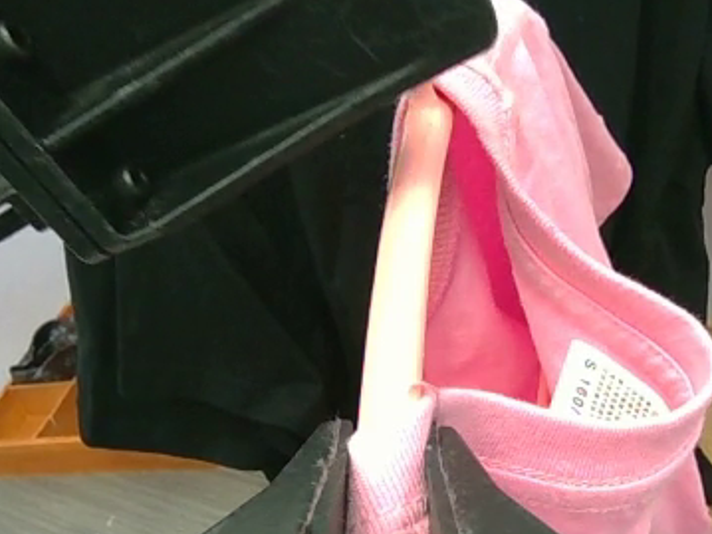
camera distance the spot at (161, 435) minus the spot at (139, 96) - 12.0 inches
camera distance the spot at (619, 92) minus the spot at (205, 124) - 13.3 inches
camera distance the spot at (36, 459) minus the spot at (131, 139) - 24.9 inches
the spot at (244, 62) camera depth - 5.6 inches
